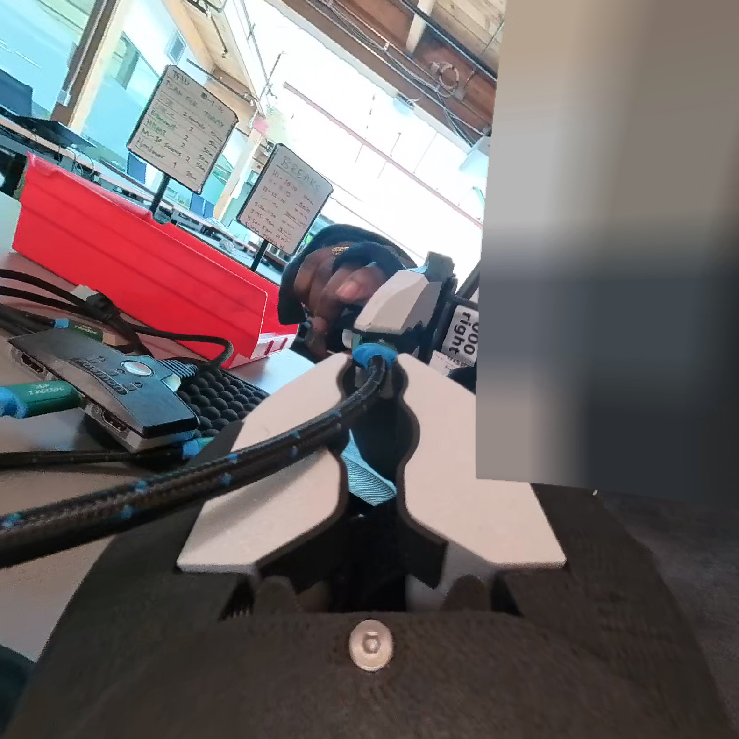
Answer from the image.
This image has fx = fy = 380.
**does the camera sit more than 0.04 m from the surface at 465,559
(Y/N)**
Y

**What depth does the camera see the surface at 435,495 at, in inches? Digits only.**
2.9

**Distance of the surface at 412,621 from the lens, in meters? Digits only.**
0.050

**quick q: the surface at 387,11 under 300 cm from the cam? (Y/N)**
N

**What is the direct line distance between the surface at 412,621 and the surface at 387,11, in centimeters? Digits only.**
506.6

